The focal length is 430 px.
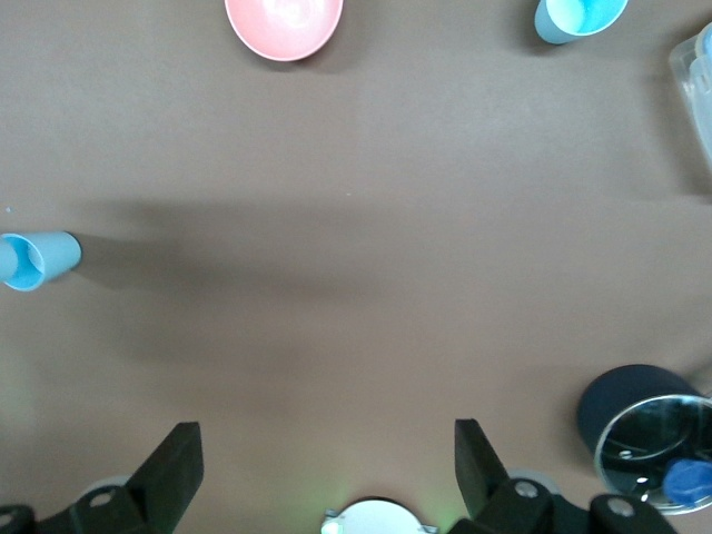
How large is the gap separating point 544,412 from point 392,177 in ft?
1.318

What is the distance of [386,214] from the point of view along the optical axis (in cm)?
56.9

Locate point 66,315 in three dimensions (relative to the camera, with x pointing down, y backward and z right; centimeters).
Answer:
(7.4, -67.6, -46.3)

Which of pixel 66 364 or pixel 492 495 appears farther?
pixel 66 364

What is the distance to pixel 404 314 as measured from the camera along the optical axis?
605 millimetres

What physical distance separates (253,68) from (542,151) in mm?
375

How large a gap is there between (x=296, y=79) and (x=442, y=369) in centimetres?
44.0

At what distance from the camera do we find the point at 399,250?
0.581 m

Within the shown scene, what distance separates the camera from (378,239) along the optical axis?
580 millimetres

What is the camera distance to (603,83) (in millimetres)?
496

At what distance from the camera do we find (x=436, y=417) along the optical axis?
25.37 inches

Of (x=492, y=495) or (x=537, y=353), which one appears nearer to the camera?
(x=492, y=495)

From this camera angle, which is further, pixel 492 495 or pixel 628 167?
pixel 628 167

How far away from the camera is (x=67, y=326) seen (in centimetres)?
68.1

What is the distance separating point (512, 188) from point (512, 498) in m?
0.492

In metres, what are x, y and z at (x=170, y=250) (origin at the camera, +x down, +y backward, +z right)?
(-0.026, -0.623, -0.273)

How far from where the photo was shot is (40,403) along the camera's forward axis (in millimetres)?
732

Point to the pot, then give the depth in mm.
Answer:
[645,428], 541 mm
